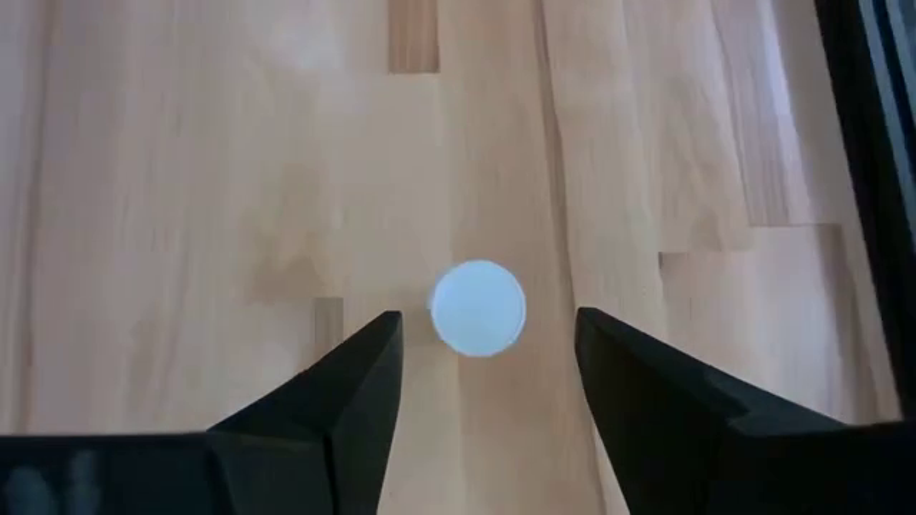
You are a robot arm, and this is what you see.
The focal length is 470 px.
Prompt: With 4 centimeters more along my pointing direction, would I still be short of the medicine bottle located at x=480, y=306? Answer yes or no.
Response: No

